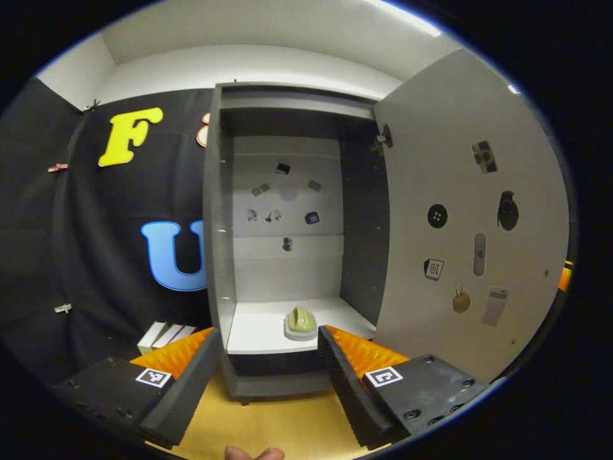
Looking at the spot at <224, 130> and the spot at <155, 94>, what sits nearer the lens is the spot at <224, 130>.
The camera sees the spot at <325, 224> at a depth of 68 centimeters.
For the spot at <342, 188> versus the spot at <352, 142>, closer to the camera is the spot at <352, 142>.
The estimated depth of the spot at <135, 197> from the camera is 59 centimeters.
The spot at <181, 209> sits 68 centimeters from the camera.
